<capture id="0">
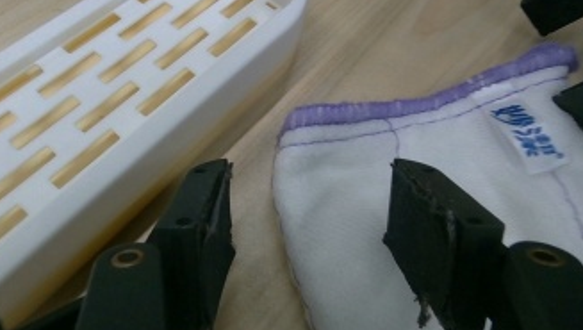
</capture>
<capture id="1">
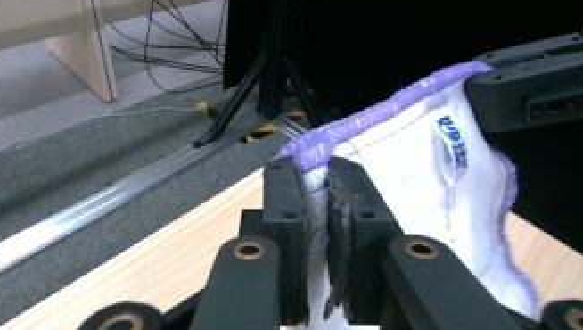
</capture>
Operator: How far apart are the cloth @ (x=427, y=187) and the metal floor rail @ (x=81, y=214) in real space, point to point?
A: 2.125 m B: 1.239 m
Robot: B
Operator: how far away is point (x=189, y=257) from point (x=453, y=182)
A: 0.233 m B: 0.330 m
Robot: B
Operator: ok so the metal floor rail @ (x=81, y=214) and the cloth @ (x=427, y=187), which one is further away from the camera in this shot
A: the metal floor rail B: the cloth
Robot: A
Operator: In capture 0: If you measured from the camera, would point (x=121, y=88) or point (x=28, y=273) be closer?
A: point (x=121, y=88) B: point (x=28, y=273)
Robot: B
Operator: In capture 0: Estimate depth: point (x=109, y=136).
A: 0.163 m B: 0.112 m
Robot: B
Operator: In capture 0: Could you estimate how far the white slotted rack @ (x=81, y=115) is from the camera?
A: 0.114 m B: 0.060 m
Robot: A
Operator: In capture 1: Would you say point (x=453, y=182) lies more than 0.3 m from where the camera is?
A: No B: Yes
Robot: A
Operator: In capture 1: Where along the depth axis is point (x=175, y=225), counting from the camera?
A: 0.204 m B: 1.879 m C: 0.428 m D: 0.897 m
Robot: C
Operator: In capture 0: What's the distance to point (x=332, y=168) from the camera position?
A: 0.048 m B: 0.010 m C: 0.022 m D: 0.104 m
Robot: D
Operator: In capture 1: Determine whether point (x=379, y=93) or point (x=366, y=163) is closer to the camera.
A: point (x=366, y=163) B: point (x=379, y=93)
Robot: A
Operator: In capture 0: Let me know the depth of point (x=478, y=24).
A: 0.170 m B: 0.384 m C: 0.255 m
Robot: A
